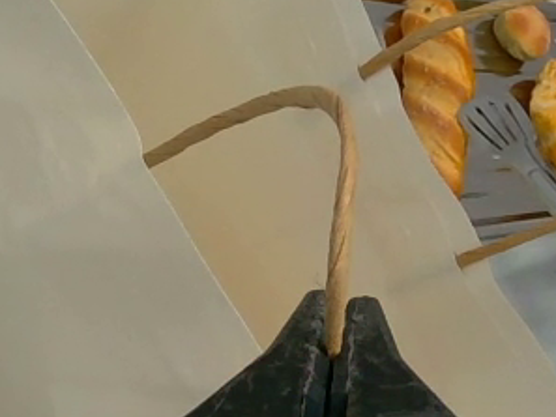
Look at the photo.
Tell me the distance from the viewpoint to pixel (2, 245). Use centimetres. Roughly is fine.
about 24 cm
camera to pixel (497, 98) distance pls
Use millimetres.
about 734 mm
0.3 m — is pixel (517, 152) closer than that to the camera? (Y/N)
N
